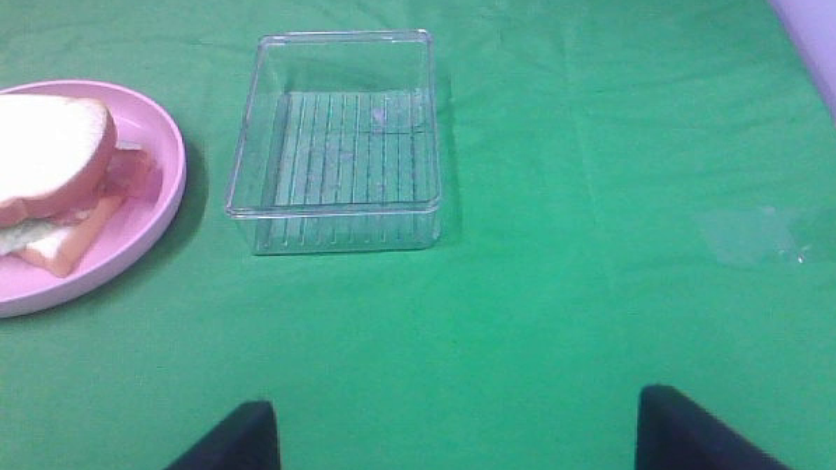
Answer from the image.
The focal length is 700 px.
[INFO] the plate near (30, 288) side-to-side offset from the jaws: Left 24.8 cm.
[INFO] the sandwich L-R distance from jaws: Left 22.2 cm.
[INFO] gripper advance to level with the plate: 29.9 cm.
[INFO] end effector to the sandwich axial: 32.2 cm.
